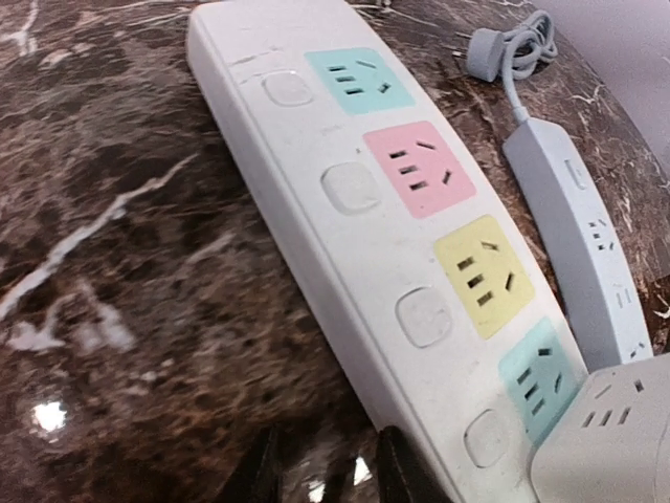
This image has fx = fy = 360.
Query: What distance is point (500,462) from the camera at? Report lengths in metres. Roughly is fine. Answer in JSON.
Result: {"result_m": 0.08}
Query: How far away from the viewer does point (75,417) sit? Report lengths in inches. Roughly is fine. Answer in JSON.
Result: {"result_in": 3}
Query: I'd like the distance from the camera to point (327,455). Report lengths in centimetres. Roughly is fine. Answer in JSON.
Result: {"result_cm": 10}
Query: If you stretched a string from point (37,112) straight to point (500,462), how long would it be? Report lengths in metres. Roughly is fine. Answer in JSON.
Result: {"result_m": 0.21}
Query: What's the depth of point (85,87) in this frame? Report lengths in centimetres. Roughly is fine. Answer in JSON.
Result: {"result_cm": 12}
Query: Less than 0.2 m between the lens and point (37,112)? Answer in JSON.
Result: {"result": true}
